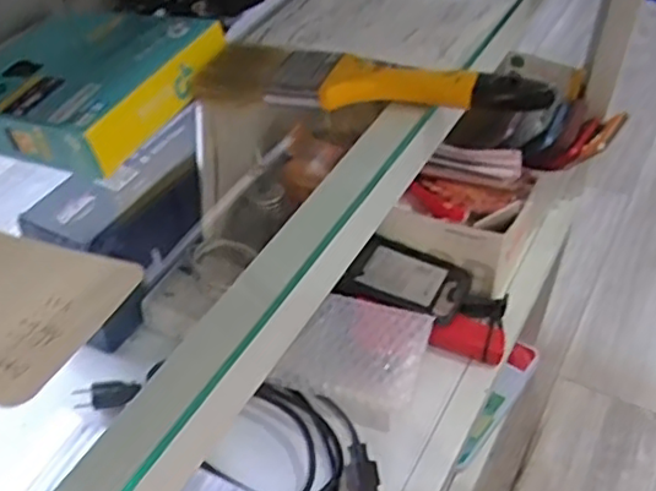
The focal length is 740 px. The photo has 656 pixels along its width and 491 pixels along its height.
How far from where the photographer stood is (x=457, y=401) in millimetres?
630

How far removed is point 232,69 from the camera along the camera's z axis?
443 millimetres

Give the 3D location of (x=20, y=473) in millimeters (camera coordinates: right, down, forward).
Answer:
(-251, 186, 584)

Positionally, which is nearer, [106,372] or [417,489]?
[417,489]

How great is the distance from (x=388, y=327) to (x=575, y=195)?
0.337 m

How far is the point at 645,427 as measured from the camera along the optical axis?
38.59 inches

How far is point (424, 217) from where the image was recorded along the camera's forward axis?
68.8 cm

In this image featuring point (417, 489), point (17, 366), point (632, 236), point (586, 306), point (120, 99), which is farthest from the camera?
point (632, 236)

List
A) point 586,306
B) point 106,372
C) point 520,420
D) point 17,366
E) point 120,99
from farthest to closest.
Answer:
1. point 586,306
2. point 520,420
3. point 106,372
4. point 120,99
5. point 17,366

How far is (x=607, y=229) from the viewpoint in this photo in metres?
1.242

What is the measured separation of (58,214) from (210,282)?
15.0 cm

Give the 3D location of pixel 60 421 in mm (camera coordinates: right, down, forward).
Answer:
(-230, 152, 619)

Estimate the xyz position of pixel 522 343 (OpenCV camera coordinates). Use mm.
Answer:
(258, 131, 997)

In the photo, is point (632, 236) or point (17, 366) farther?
point (632, 236)

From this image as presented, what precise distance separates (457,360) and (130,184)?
0.325 m

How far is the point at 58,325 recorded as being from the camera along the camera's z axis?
30.9 centimetres

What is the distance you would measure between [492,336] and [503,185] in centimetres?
13.3

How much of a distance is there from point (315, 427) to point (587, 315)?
658 mm

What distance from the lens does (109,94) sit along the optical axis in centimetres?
40.0

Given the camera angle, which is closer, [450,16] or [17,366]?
[17,366]

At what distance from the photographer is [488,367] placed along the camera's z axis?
663 millimetres

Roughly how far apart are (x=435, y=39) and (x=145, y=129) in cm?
18.4

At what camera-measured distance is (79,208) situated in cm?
61.1
